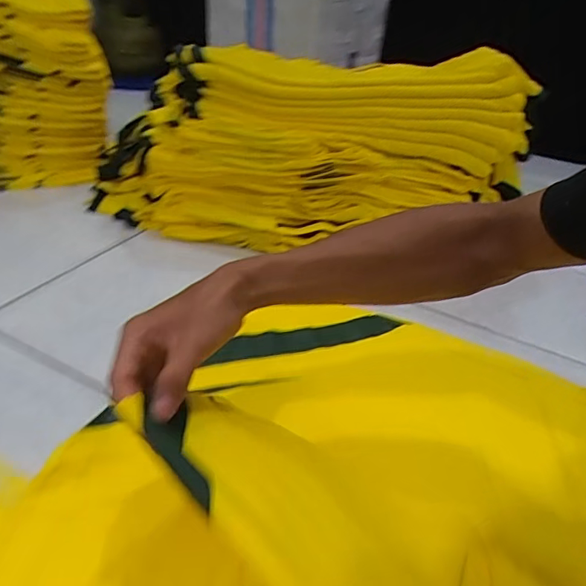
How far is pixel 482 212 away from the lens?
0.392 metres

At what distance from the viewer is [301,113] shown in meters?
0.751

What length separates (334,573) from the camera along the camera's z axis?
308mm

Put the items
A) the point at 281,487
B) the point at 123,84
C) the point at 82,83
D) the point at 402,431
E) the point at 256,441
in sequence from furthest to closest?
the point at 123,84
the point at 82,83
the point at 402,431
the point at 256,441
the point at 281,487

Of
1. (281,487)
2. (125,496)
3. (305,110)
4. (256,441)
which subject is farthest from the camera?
(305,110)

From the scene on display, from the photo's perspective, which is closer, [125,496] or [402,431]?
[125,496]

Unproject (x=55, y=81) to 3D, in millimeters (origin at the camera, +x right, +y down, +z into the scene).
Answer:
(-447, -397, 905)

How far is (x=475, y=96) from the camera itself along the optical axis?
714 mm

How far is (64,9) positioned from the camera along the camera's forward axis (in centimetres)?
82.6

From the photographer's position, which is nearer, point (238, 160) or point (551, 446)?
point (551, 446)

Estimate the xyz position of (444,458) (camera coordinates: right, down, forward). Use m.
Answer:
(0.171, 0.187, 0.542)

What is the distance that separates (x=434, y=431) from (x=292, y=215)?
41.9 cm

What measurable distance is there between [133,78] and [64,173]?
0.869m

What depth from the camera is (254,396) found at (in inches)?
22.62

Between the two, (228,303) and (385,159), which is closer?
(228,303)

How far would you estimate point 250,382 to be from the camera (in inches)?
23.25

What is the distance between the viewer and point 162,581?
0.389m

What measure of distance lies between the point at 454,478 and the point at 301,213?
473 millimetres

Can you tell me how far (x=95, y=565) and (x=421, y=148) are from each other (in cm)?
68.4

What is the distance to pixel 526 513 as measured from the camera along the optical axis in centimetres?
48.3

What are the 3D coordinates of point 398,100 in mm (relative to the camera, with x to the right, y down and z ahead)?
(161, -293, 733)

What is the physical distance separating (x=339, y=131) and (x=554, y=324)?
47.7 cm

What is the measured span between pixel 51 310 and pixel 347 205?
47.7cm
